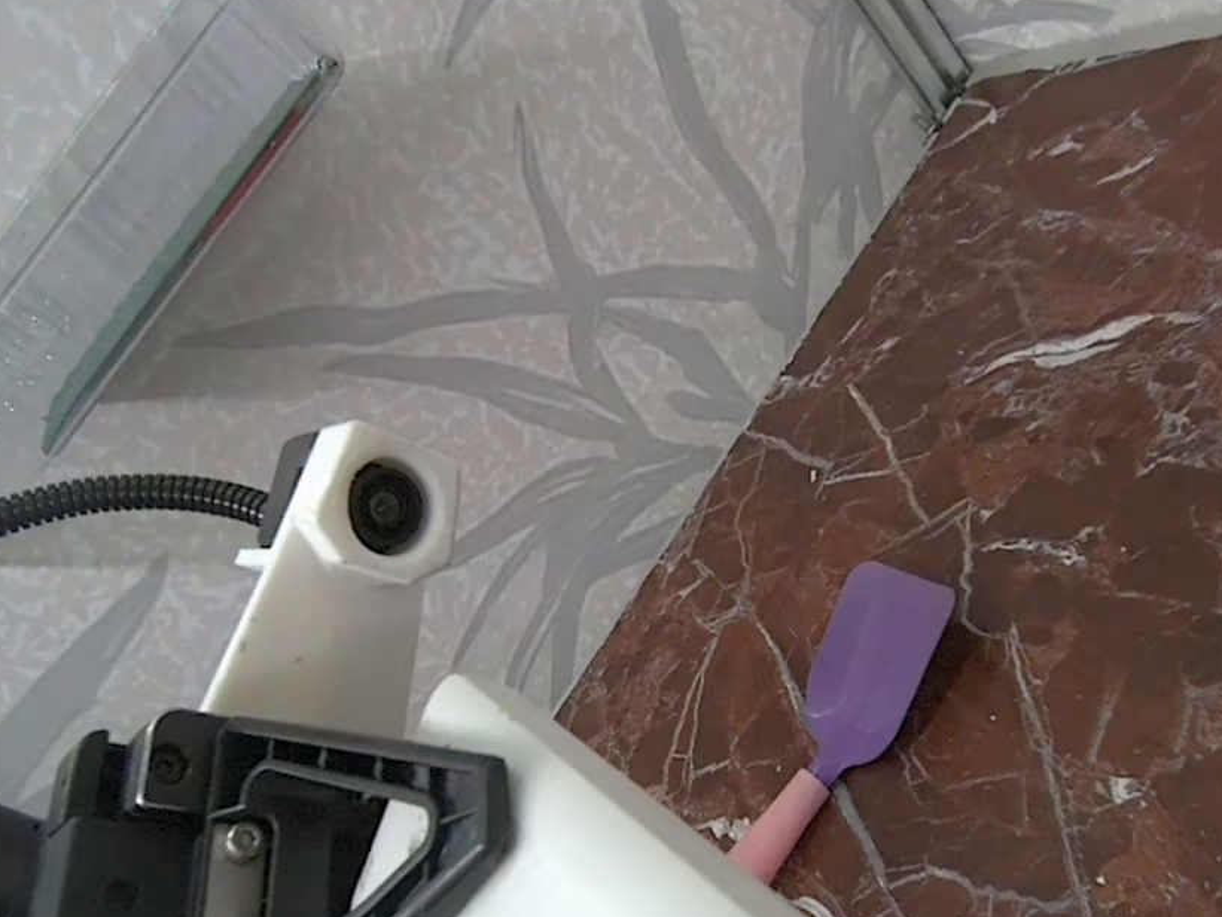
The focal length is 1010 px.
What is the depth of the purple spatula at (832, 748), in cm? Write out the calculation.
Real size ~ 13.8 cm
Edge pixels: (782, 863), (909, 574)
Size in the image = sqrt((909 - 782)**2 + (863 - 574)**2) = 316 px
Depth = focal length * real size / size in the image = 1010 * 13.8 / 316 = 44.1 cm
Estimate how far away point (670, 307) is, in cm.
73.0
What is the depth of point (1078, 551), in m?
0.437
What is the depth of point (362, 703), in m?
0.251
